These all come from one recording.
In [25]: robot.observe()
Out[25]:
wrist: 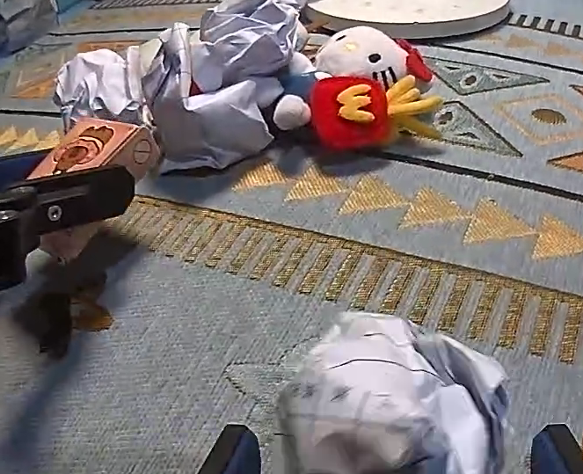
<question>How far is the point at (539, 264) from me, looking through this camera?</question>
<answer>The point at (539, 264) is at a depth of 18.9 cm.</answer>
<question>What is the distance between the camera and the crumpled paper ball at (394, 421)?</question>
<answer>Measured from the camera, the crumpled paper ball at (394, 421) is 10.2 cm away.</answer>
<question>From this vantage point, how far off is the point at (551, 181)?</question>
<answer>Relative to the camera, the point at (551, 181) sits at a depth of 22.2 cm.</answer>
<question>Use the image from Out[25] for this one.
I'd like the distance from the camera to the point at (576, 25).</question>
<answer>The estimated depth of the point at (576, 25) from the camera is 34.9 cm.</answer>
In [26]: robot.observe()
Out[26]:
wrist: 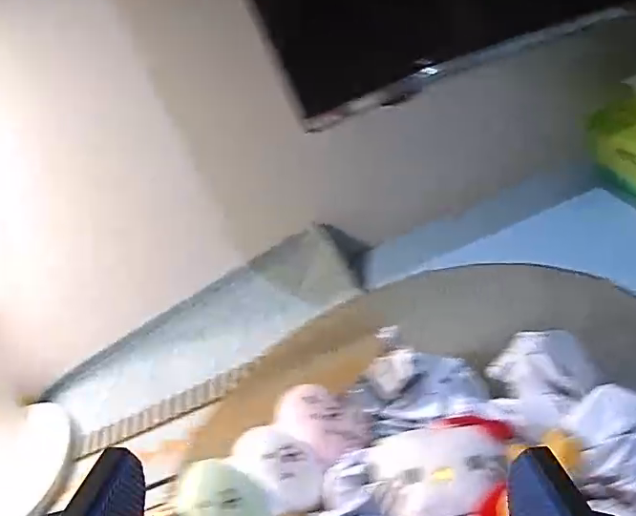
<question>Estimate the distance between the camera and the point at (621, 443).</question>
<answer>Seen from the camera, the point at (621, 443) lies at a depth of 20.6 cm.</answer>
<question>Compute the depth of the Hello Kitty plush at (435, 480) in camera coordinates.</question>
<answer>From the viewpoint of this photo, the Hello Kitty plush at (435, 480) is 21.0 cm away.</answer>
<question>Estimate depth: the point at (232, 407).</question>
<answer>From the viewpoint of this photo, the point at (232, 407) is 31.6 cm away.</answer>
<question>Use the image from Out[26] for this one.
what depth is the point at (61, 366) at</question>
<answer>The camera sees the point at (61, 366) at a depth of 52.8 cm.</answer>
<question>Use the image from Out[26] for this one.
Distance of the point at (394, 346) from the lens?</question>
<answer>The camera sees the point at (394, 346) at a depth of 33.8 cm.</answer>
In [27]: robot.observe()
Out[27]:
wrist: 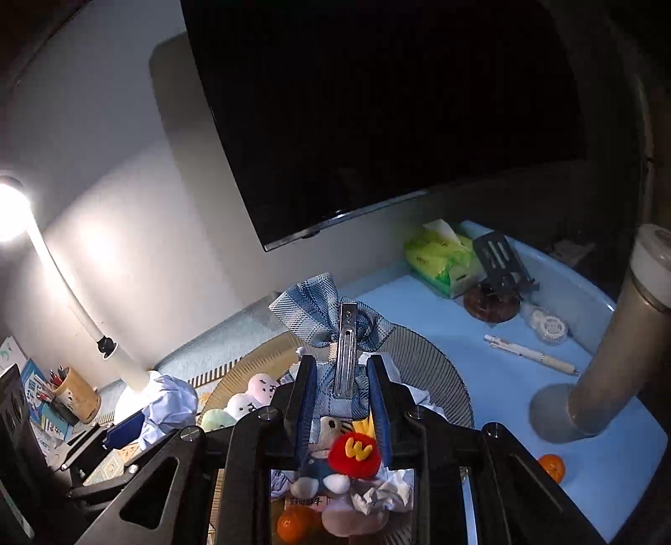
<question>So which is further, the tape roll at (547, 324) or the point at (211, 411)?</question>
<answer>Looking at the tape roll at (547, 324) and the point at (211, 411), the one further back is the tape roll at (547, 324).</answer>
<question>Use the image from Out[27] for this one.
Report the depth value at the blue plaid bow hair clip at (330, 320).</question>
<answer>The range from the camera to the blue plaid bow hair clip at (330, 320) is 13.3 cm.</answer>
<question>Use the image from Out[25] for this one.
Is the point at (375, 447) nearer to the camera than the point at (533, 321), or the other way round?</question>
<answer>Comparing the point at (533, 321) and the point at (375, 447), the smaller distance from the camera belongs to the point at (375, 447).</answer>
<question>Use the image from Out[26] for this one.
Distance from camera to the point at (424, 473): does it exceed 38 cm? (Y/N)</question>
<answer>N</answer>
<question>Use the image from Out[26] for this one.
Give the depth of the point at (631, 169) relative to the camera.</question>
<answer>From the lens, the point at (631, 169) is about 41.6 cm away.</answer>
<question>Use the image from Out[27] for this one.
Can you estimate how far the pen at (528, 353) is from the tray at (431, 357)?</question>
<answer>The actual distance between the tray at (431, 357) and the pen at (528, 353) is close to 14.7 cm.</answer>
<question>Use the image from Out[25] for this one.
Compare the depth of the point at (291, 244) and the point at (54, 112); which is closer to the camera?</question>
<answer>Of the point at (291, 244) and the point at (54, 112), the one in front from the camera's view is the point at (291, 244).</answer>
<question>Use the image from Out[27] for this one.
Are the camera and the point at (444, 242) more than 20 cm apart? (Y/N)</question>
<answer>Y</answer>
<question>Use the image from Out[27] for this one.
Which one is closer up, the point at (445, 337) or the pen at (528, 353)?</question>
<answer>The nearer to the camera, of the point at (445, 337) and the pen at (528, 353), is the pen at (528, 353).</answer>
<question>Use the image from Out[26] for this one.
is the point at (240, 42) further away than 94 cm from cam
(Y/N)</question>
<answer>N</answer>
